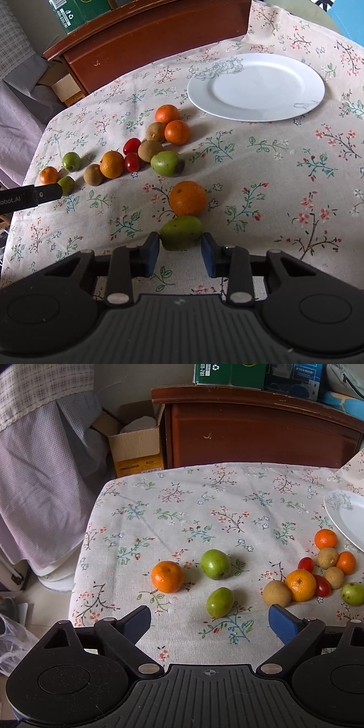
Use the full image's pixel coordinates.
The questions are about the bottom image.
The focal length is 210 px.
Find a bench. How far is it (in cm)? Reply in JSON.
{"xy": [182, 499], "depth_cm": 32.2}
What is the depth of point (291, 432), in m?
0.346
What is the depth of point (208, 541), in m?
0.264
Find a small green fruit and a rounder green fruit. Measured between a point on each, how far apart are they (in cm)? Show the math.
Small green fruit: at (219, 602), depth ≈ 18.7 cm
Rounder green fruit: at (215, 564), depth ≈ 21.0 cm
Gap across the image ≈ 3.4 cm
Depth gap = 21.0 - 18.7 = 2.3 cm
Total distance = sqrt(gap across the image^2 + depth gap^2) = sqrt(3.4^2 + 2.3^2) = 4.1 cm
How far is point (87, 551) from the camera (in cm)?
23.9
